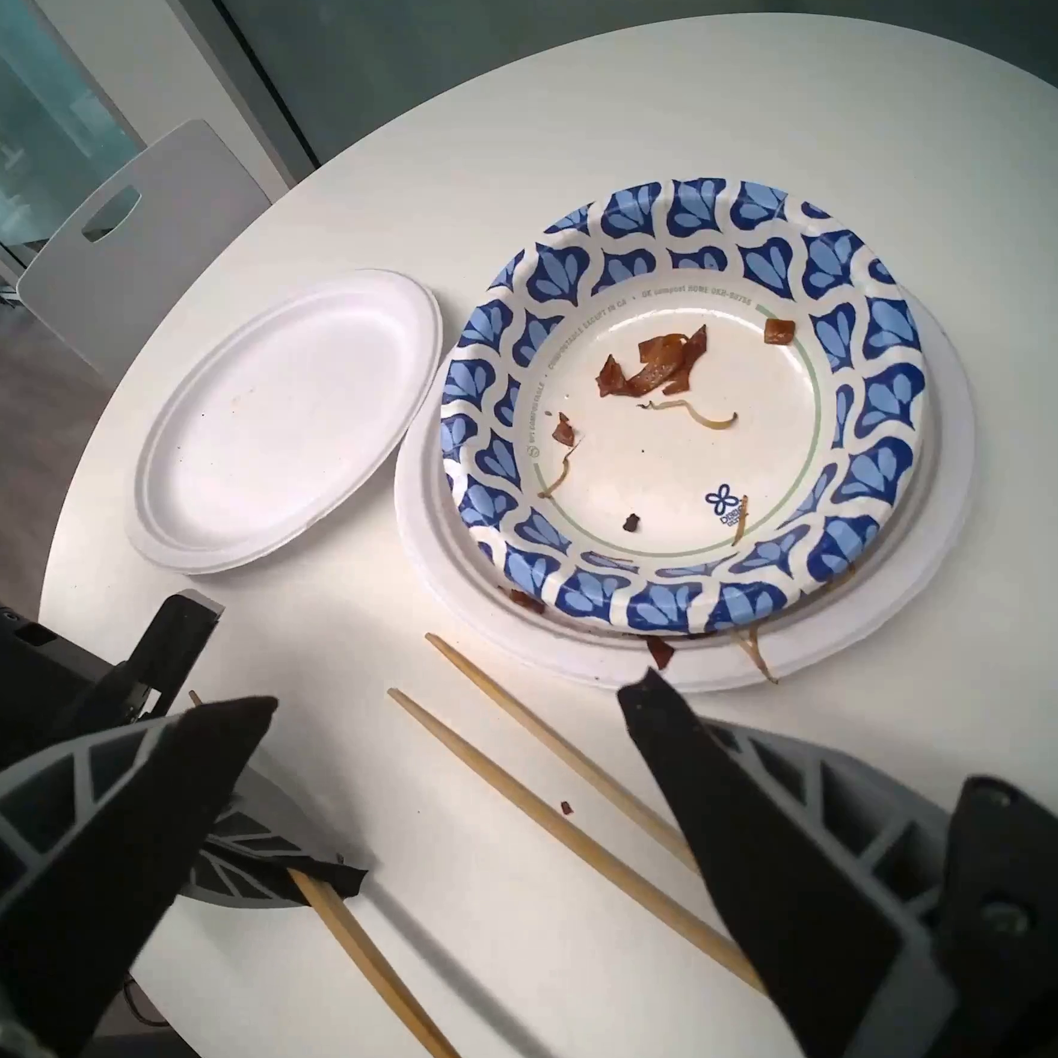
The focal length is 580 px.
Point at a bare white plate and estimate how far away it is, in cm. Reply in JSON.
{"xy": [282, 423], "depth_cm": 40.0}
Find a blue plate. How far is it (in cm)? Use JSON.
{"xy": [673, 409], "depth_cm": 24.7}
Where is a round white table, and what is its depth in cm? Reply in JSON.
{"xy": [515, 117], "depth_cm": 50.9}
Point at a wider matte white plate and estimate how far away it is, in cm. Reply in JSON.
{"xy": [848, 634], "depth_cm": 18.0}
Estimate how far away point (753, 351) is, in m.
0.233
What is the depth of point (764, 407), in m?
0.229
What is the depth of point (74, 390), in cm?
255.2
